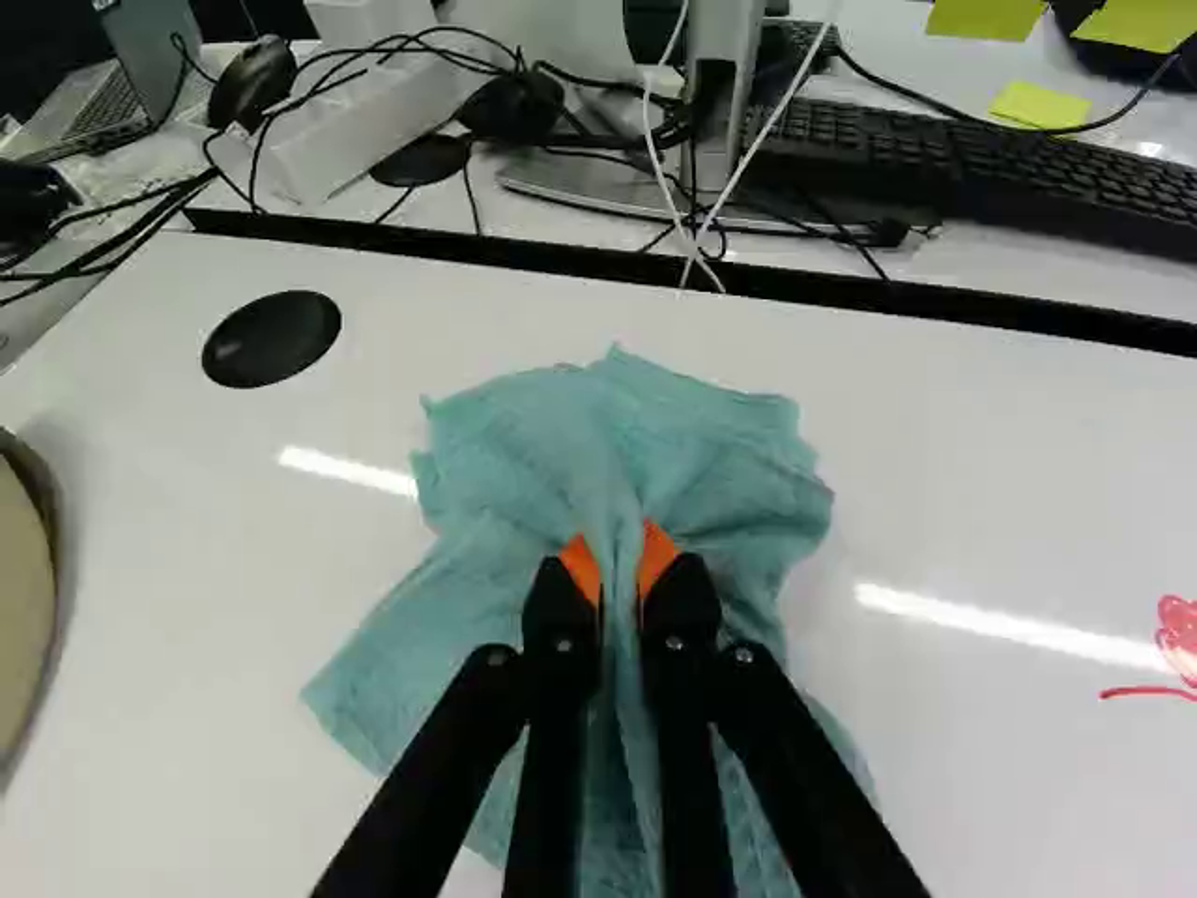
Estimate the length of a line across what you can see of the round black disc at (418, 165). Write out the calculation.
True span ~ 8.8 cm
Edge pixels: (383, 183), (469, 140)
Span in pixels = sqrt((469 - 383)**2 + (183 - 140)**2) = 96 px
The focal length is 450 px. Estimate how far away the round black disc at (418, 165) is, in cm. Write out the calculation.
Depth = focal length * true span / span in pixels = 450 * 8.8 / 96 = 41.3 cm
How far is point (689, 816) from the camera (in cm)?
8.6
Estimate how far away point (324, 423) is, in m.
0.257
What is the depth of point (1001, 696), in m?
0.173
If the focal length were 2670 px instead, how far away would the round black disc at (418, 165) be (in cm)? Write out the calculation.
Depth = focal length * true span / span in pixels = 2670 * 8.8 / 96 = 244.8 cm
